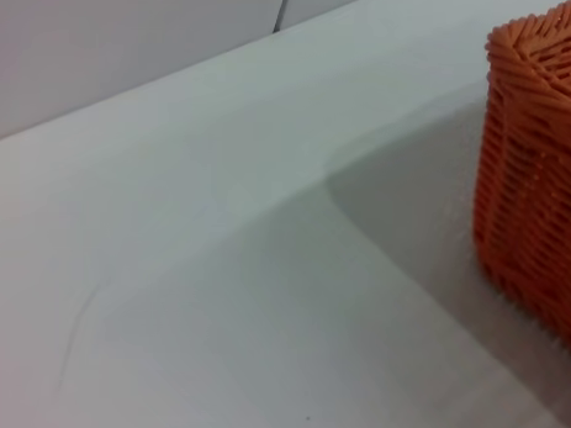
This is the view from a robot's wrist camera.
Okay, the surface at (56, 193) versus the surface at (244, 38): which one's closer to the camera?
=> the surface at (56, 193)
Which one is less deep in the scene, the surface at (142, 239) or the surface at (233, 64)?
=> the surface at (142, 239)
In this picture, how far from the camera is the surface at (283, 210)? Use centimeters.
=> 31.3 centimetres
